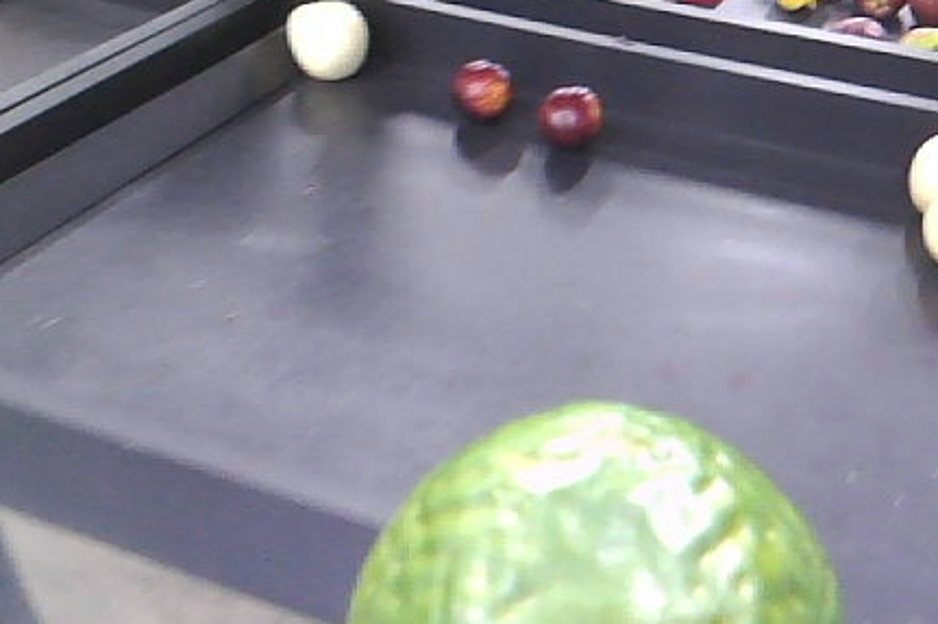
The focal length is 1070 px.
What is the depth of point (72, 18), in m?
1.282
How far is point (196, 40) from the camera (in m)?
1.103
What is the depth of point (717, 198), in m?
1.041
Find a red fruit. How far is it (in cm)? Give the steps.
Location: (571, 114)
Edge pixels: (548, 139), (593, 94)
Apparent size = sqrt((593 - 548)^2 + (139 - 94)^2) = 64 px
Real size ≈ 6.2 cm
Distance from the camera = focal length * real size / apparent size = 1070 * 6.2 / 64 = 103.7 cm
